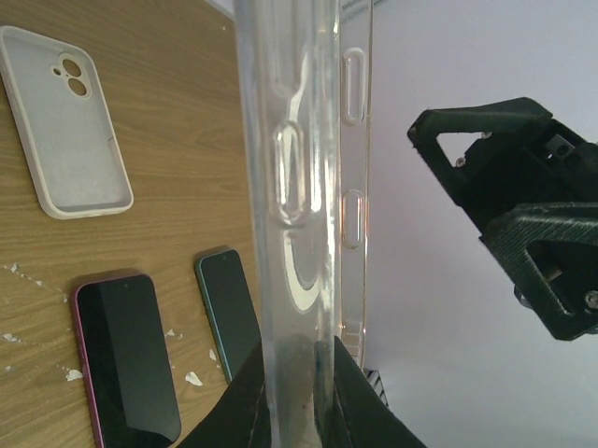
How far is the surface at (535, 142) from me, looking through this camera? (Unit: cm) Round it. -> Roughly 20 cm
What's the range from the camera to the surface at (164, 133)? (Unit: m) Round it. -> Roughly 0.40 m
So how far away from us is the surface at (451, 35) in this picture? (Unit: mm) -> Roughly 651 mm
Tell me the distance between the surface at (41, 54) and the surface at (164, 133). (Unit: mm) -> Roughly 130 mm
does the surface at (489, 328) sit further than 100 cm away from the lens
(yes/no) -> No
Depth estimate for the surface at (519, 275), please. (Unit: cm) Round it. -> Roughly 14 cm
